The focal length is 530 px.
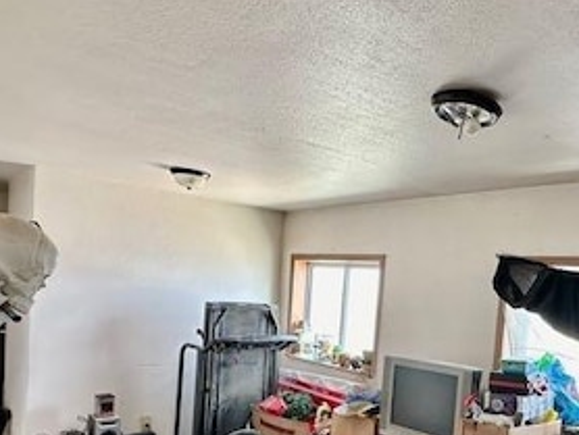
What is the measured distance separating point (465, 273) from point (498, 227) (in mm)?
373

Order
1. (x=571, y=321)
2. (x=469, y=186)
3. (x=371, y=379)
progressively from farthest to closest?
1. (x=371, y=379)
2. (x=469, y=186)
3. (x=571, y=321)

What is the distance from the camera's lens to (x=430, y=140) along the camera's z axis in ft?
7.69

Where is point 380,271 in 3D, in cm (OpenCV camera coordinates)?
(71, 43, 401)

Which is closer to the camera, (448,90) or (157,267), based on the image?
(448,90)

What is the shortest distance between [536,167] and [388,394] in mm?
1516

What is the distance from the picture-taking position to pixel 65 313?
163 inches

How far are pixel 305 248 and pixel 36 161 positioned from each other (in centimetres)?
206

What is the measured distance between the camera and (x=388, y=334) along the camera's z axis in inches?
150

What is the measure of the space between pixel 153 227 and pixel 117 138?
5.30 ft

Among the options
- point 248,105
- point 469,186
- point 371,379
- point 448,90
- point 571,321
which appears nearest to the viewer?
point 448,90

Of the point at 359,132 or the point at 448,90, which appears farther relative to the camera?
the point at 359,132

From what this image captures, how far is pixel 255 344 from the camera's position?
429cm

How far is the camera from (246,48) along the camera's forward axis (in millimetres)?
1695

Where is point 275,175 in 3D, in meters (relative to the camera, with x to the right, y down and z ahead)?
(-0.04, -0.22, 3.46)

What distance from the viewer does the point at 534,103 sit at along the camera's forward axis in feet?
5.75

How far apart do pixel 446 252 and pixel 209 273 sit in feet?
6.95

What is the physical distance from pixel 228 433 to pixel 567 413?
2664mm

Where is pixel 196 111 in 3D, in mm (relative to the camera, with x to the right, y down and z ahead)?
(-327, -384, 2346)

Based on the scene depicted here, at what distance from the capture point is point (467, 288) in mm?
3300

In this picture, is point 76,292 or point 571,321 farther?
point 76,292

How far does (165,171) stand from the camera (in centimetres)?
372

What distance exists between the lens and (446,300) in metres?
3.43
